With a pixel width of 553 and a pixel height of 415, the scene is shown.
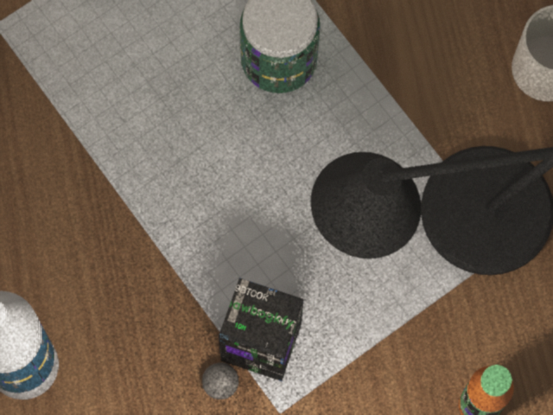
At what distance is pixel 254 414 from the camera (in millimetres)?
1889

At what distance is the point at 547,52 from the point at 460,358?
1.235 ft

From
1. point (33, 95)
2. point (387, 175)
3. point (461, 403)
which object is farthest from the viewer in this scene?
point (33, 95)

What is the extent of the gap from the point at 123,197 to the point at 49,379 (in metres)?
0.226

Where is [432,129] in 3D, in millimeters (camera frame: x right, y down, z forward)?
(178, -89, 1984)

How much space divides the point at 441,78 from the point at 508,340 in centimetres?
31.5

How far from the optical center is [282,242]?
1.944m

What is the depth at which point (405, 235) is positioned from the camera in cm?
179.7

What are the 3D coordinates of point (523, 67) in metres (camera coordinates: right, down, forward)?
(0.278, -0.157, 1.952)

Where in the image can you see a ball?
(220, 380)

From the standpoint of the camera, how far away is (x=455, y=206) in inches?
76.33

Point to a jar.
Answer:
(279,43)

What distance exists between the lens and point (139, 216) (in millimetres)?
1951

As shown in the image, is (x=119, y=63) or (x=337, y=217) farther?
(x=119, y=63)

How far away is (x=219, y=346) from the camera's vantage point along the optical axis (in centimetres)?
182.8

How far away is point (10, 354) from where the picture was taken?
67.09 inches

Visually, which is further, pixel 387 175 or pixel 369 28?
pixel 369 28

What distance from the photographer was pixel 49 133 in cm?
197.9

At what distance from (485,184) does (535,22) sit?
192mm
